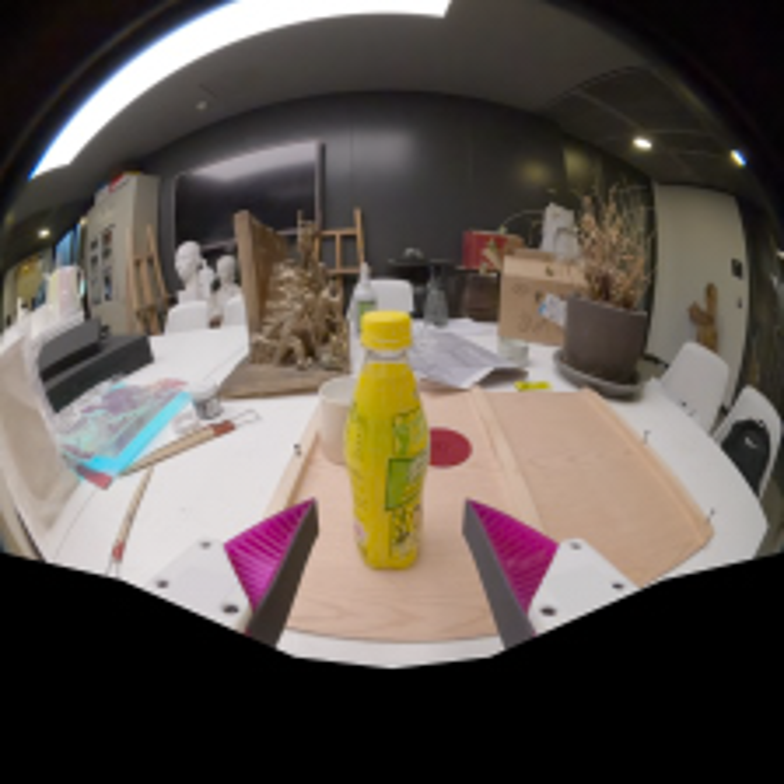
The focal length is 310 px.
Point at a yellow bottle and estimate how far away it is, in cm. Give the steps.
Location: (386, 435)
Edges: (344, 441), (428, 441)
Size in the image = 428 - 344 = 84 px
Physical size ≈ 5.6 cm
Depth = focal length × physical size / size in the image = 310 × 5.6 / 84 = 20.7 cm
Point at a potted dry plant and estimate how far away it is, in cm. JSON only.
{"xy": [607, 330], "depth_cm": 53.5}
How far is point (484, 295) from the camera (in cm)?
206.6
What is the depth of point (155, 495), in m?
0.310
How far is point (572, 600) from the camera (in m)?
0.063
